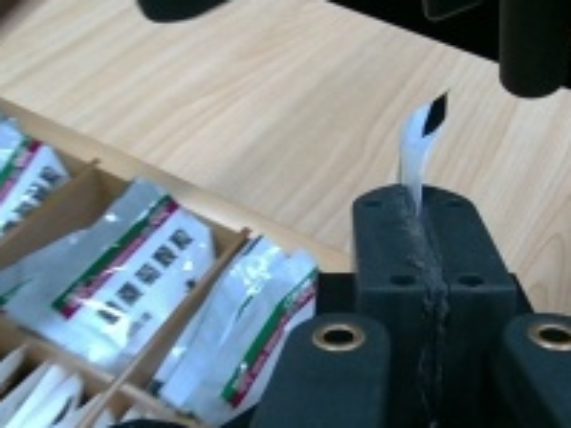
Prompt: Tell me: point [144, 145] or point [268, 280], which is nearer the camera?
Response: Point [268, 280], it seems.

Prompt: Camera distance of point [368, 280]?
Response: It's roughly 9.0 centimeters from the lens.

Prompt: Quick one: depth of point [451, 162]?
Response: That's 36.8 centimeters.

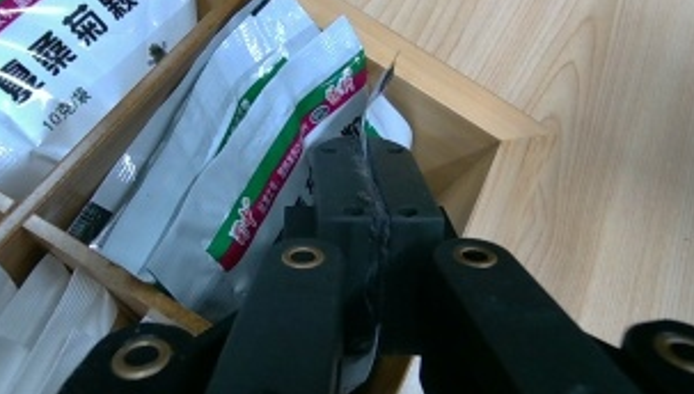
Prompt: Tell me: point [99, 8] or point [674, 106], which is nearer the camera?
Response: Point [99, 8], it seems.

Prompt: Camera distance of the silver sachet at [296, 134]?
Response: It's roughly 10.4 centimeters from the lens.

Prompt: Quick one: depth of point [133, 90]?
Response: That's 9.3 centimeters.

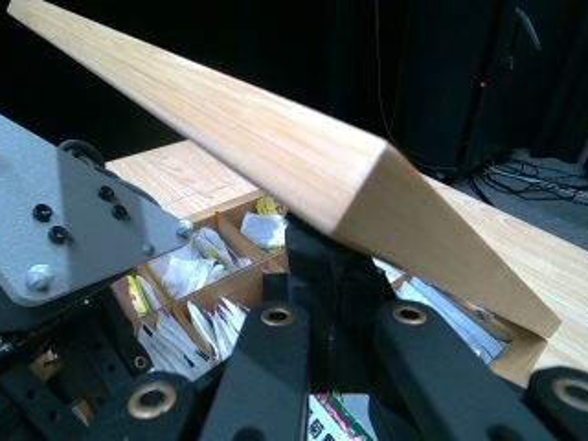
Prompt: Tell me: point [61, 324] or point [577, 147], which is nearer the camera?
Response: Point [61, 324], it seems.

Prompt: Camera distance of point [552, 107]?
Response: It's roughly 206.0 centimeters from the lens.

Prompt: Quick one: depth of point [203, 250]?
Response: That's 29.8 centimeters.

